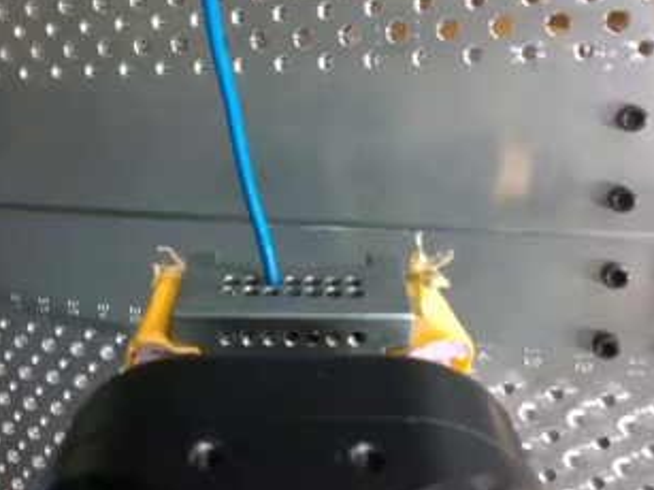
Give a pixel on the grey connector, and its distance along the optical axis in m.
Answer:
[288,318], 0.111 m

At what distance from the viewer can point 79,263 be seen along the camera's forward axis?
1.111 feet

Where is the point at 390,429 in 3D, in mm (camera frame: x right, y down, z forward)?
(8, 22, 76)

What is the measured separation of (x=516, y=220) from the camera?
0.267 m

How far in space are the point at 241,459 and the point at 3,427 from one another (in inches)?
15.02

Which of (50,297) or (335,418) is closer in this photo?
(335,418)

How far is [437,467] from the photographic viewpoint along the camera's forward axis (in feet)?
0.234

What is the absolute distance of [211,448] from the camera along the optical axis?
73 mm

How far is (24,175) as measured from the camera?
335 mm

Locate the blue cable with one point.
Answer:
(239, 139)

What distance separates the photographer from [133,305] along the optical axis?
1.100ft

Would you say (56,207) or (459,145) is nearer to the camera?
(459,145)

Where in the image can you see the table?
(482,150)

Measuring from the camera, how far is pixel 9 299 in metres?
0.360

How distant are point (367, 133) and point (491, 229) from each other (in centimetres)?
6.6

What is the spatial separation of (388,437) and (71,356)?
12.74 inches

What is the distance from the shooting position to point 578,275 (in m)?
0.265

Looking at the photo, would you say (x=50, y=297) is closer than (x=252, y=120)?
No

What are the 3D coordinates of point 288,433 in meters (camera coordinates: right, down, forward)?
(-0.005, 0.022, 0.075)

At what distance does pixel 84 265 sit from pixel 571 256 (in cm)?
24.1
